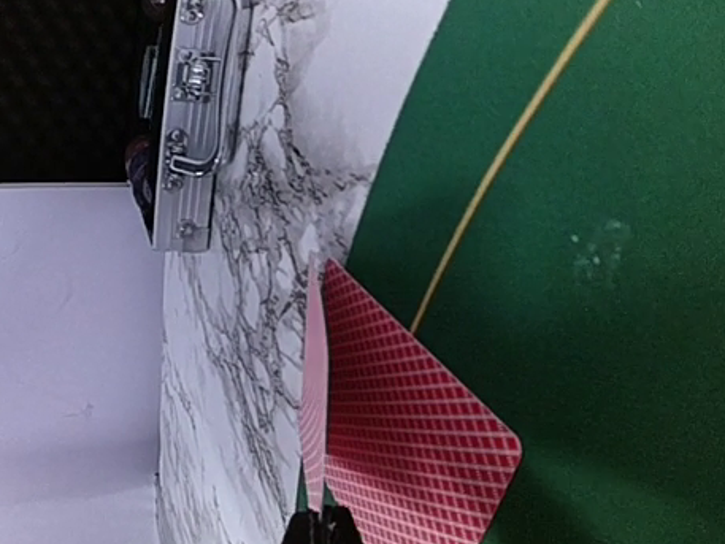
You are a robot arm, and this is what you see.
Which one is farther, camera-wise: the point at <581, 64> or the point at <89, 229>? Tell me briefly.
It would be the point at <89, 229>.
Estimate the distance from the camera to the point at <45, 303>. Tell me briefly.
The camera is 50.1 cm from the point at <45, 303>.
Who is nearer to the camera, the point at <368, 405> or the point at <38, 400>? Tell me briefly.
The point at <368, 405> is nearer the lens.
